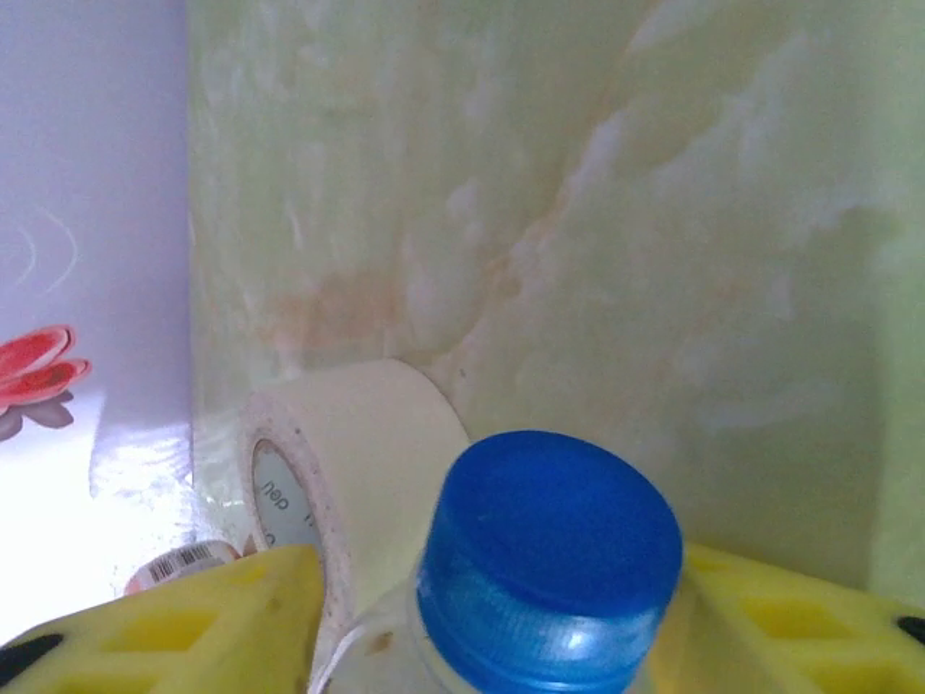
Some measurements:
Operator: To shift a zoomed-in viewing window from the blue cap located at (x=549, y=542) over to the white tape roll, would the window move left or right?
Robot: Left.
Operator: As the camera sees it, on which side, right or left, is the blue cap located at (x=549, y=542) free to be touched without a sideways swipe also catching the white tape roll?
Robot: Right.
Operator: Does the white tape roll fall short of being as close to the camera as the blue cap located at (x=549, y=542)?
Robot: Yes.
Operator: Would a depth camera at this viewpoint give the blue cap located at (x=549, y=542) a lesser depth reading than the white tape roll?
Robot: Yes.
